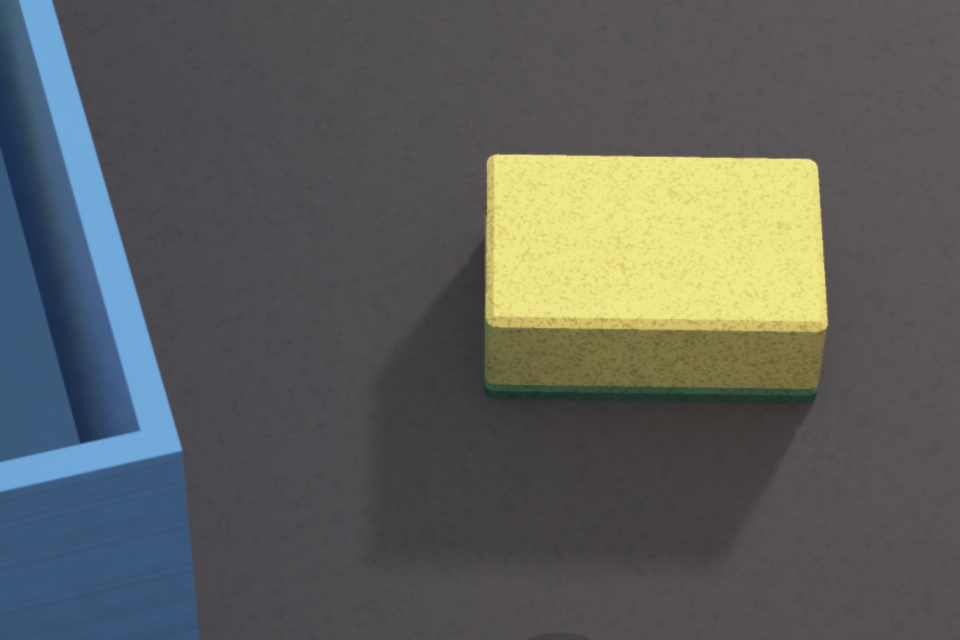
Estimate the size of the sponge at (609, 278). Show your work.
Real size ≈ 8.9 cm
Endpoints: (485, 277), (824, 281)
Size in pixels = sqrt((824 - 485)^2 + (281 - 277)^2) = 339 px
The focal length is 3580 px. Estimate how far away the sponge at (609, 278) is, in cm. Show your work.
Distance from the camera = focal length * real size / size in pixels = 3580 * 8.9 / 339 = 94.0 cm
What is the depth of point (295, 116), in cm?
101.8
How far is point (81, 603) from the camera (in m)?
0.777
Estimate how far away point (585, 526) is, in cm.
93.6
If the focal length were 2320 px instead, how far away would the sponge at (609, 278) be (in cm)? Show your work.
Distance from the camera = focal length * real size / size in pixels = 2320 * 8.9 / 339 = 60.9 cm
